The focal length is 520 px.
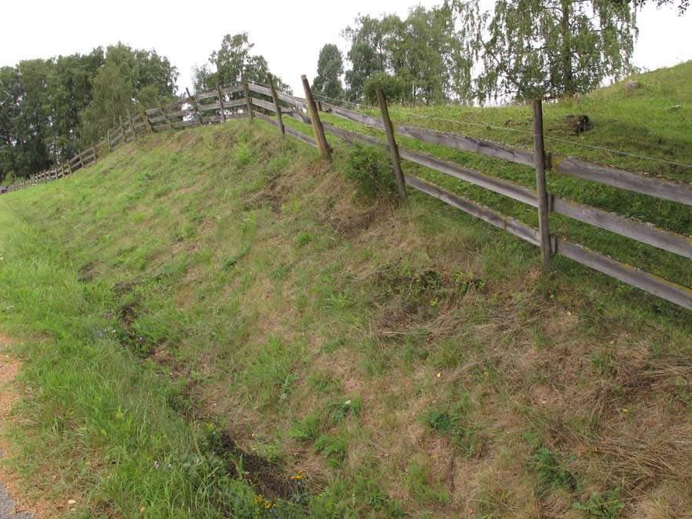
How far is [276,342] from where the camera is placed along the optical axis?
6.24 m

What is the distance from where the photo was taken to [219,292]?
792cm

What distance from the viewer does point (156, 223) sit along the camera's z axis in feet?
37.9

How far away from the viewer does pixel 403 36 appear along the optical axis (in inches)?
1555

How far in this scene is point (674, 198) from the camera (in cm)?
383

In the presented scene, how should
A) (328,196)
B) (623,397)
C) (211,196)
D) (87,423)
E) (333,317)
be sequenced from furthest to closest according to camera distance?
(211,196), (328,196), (333,317), (87,423), (623,397)

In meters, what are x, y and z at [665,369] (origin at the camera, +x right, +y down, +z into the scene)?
(2.37, 0.81, 3.76)

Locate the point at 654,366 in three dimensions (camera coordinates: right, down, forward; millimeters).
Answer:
(2331, 811, 3834)

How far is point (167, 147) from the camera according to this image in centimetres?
1733

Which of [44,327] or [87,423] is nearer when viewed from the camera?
[87,423]

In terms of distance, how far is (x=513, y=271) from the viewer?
5.34m

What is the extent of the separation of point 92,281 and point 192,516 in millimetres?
7434

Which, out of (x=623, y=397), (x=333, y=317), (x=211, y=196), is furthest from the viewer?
(x=211, y=196)

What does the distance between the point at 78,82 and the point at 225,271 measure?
202 feet

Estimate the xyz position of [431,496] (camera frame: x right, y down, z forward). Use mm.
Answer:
(646, 1789, 3898)

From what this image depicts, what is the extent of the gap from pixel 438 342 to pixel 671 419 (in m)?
2.05

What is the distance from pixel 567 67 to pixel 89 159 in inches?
894

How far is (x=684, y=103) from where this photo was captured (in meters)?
11.6

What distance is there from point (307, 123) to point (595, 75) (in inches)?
489

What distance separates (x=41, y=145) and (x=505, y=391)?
72067 mm

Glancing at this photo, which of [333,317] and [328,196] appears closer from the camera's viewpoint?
[333,317]

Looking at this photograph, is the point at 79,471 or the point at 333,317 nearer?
the point at 79,471

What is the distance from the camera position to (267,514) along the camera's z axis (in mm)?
3781
